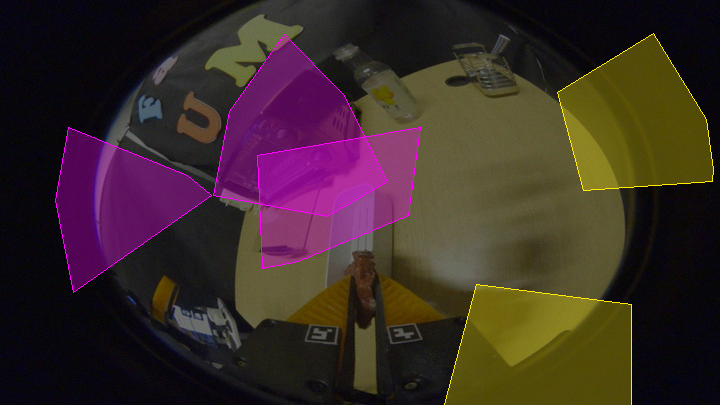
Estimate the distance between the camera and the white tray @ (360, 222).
~0.254 metres.

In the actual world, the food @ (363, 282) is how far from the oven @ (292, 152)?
~0.249 metres.

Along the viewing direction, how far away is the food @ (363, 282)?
~0.121 metres.

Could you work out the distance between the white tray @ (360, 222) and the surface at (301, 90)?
~0.291 metres.

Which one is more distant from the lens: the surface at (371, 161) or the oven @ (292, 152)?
The surface at (371, 161).

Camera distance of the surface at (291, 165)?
~0.418 metres.

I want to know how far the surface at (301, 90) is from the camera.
~0.256 metres.

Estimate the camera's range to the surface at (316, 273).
~0.292 metres.

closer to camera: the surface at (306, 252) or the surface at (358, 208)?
The surface at (358, 208).

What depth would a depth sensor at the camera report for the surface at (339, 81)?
~0.449 metres.

